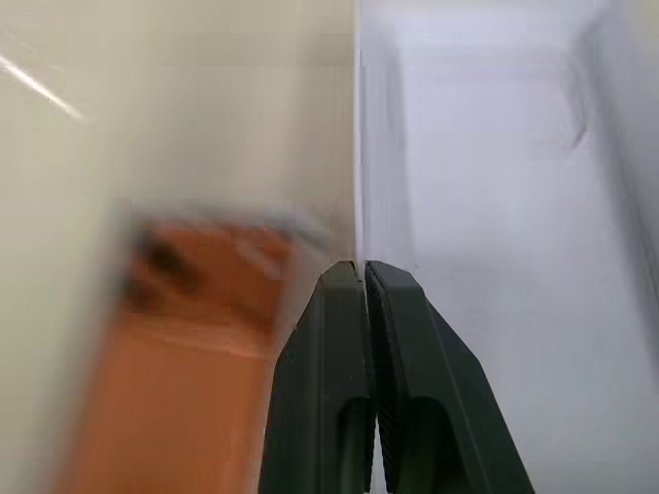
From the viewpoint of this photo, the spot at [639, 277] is 145 mm away.
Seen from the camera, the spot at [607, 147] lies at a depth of 162 mm.
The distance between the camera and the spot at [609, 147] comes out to 162 mm.
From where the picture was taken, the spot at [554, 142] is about 166 mm away.
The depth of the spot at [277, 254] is 156 mm.
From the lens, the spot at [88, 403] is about 159 mm away.
